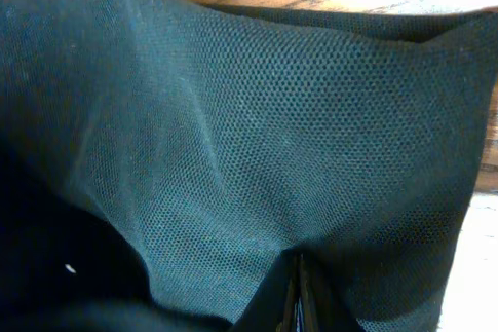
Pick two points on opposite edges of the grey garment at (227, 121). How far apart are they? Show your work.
Physical size ≈ 10.9 cm
Edges: (208, 313), (239, 7)
Size in pixels = sqrt((239 - 208)^2 + (313 - 7)^2) = 308 px
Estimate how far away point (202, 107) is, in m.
0.090
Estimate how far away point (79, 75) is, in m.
0.128
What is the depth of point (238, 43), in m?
0.079
